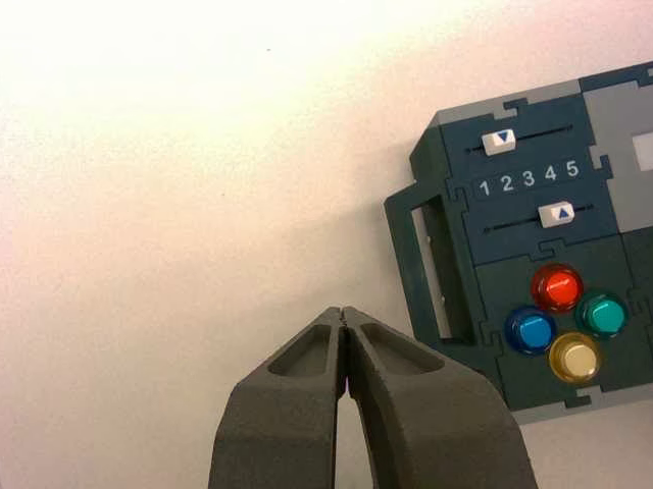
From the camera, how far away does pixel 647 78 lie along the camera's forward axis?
11.89 inches

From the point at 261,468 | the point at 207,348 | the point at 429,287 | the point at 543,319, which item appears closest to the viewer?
the point at 261,468

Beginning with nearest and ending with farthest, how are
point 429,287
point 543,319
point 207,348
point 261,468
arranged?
1. point 261,468
2. point 543,319
3. point 429,287
4. point 207,348

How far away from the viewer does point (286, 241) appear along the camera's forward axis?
1.263 feet

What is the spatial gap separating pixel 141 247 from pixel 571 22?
42.8 cm

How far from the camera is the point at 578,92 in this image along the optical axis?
0.302 m

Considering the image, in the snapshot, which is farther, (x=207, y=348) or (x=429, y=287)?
(x=207, y=348)

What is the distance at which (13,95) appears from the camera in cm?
40.1

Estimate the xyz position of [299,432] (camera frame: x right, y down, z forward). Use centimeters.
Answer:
(-0.4, 3.1, 7.1)

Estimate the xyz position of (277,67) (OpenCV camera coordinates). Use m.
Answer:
(-0.045, -0.159, 0.396)

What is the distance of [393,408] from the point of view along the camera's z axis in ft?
0.272

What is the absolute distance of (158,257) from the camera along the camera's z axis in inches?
15.22

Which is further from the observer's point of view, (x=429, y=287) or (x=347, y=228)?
(x=347, y=228)

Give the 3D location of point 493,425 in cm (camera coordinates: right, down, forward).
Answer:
(2.7, 3.0, 7.2)

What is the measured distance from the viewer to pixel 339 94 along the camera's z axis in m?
0.393

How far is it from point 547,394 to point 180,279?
0.296 meters

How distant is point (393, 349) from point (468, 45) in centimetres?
36.9

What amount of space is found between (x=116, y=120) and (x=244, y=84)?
0.121 metres

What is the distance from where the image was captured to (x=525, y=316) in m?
0.286

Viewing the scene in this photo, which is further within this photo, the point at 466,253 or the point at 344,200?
the point at 344,200

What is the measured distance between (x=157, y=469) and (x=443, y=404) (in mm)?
377

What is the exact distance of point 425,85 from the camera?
392 millimetres

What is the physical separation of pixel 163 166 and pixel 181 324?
0.465ft
